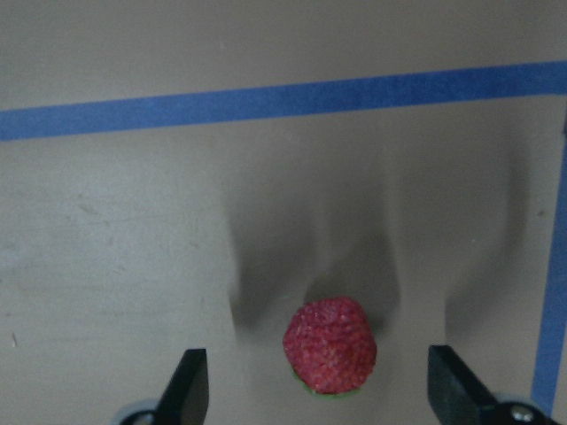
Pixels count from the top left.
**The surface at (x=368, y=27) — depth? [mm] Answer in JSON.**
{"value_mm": 128}

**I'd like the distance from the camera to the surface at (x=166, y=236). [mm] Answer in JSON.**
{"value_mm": 153}

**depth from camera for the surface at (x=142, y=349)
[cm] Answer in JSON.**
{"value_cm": 16.9}

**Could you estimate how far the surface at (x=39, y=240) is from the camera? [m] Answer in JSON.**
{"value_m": 0.154}

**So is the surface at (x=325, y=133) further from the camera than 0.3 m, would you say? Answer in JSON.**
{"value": false}

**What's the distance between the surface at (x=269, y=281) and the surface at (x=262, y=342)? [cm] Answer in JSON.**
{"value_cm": 2.8}

